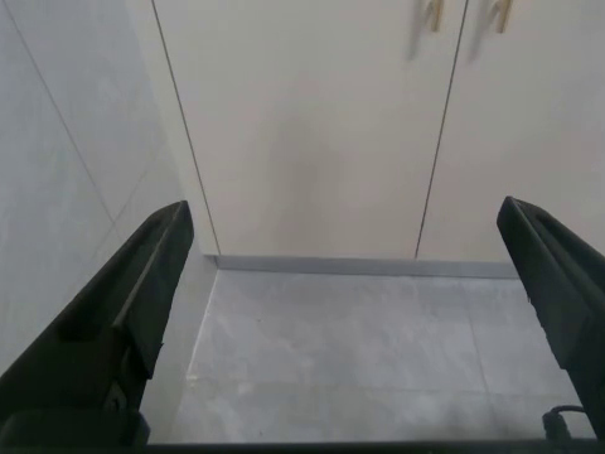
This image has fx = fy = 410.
Any idea how far pixel column 448, row 327 is from pixel column 78, row 29?
[A] 794mm
[B] 1570mm
[C] 402mm
Answer: [A] 794mm
Compare the depth of pixel column 448, row 327 and pixel column 78, row 29. Which is farther?
[A] pixel column 448, row 327
[B] pixel column 78, row 29
Answer: [A] pixel column 448, row 327
What depth does the camera see pixel column 316, row 360 at?
[A] 247mm
[B] 444mm
[C] 798mm
[D] 138mm
Answer: [C] 798mm
How far is pixel column 406, row 148 to pixel column 316, row 360?
[A] 437mm
[B] 638mm
[C] 300mm
Answer: [A] 437mm
Please compute the straight-line distance between pixel column 415, row 339 and pixel column 281, row 386.
[A] 284mm
[B] 135mm
Answer: [A] 284mm
depth of pixel column 235, row 382
[A] 770mm
[B] 1216mm
Answer: [A] 770mm
